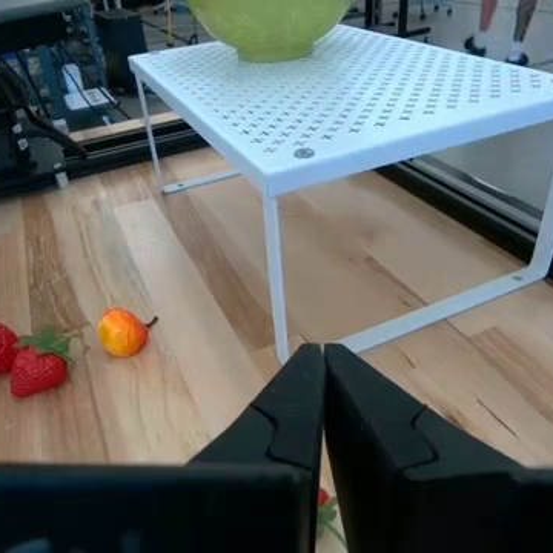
If the small orange fruit @ (123, 331) is the target, which direction of camera turn would correct the aim, left or right?
A. right B. left
Answer: B
From the wrist camera's view, if the gripper slides right, is it moving away from or toward the small orange fruit @ (123, 331)?
A. away from B. toward
Answer: A
